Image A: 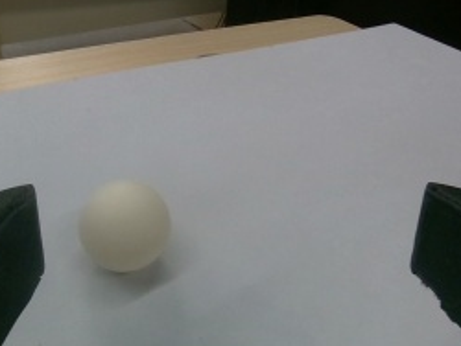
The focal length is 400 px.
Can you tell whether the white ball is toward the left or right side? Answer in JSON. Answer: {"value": "left"}
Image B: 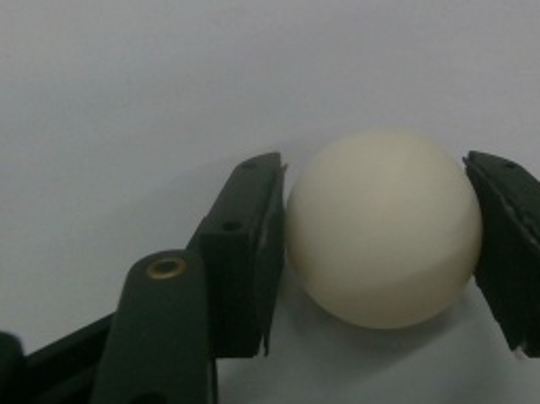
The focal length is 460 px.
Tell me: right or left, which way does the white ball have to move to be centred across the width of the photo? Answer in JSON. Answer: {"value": "left"}
